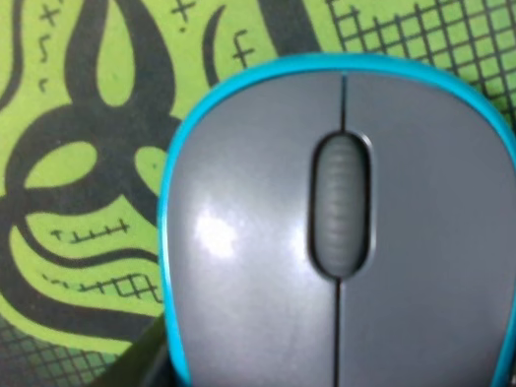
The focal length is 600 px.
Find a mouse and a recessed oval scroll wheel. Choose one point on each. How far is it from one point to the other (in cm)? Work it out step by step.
Mouse: pixel (345, 207), depth ≈ 8.8 cm
Recessed oval scroll wheel: pixel (341, 241), depth ≈ 8.8 cm
Difference across the image ≈ 0.5 cm
Depth difference = 8.8 − 8.8 = 0.0 cm
Straight-line distance = √(difference across the image² + depth difference²) = √(0.5² + 0.0²) = 0.5 cm
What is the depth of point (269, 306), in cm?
8.8
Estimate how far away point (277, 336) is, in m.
0.088
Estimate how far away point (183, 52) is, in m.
0.113
